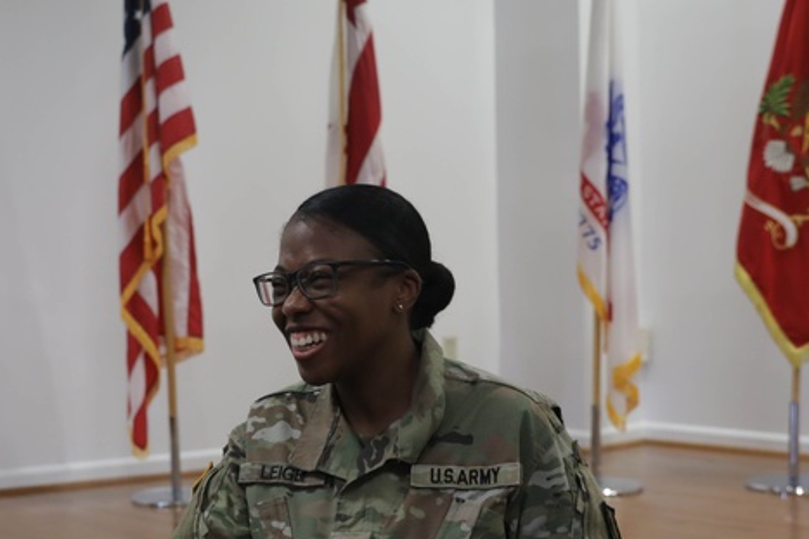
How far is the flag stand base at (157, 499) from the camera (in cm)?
521.9
